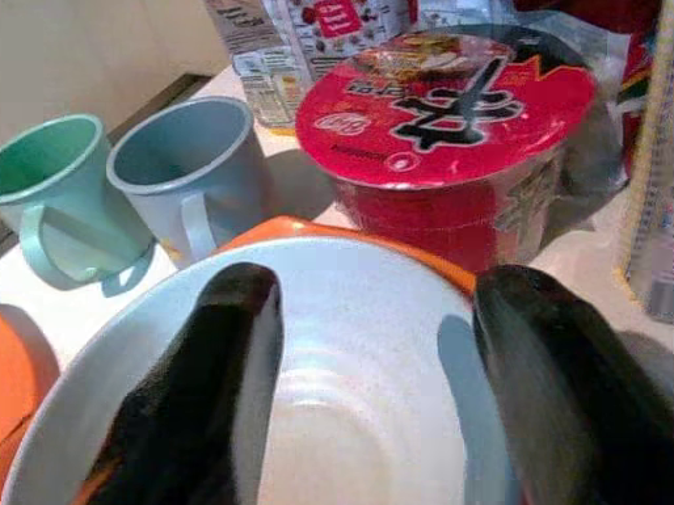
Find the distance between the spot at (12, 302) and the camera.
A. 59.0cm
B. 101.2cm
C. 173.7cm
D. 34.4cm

D

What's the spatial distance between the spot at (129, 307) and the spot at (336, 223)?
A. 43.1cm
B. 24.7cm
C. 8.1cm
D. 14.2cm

D

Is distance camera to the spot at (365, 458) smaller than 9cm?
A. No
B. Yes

A

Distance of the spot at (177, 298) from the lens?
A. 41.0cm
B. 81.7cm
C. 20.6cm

C

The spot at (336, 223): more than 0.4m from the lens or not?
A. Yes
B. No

B

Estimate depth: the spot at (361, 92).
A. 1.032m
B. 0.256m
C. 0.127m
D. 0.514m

B

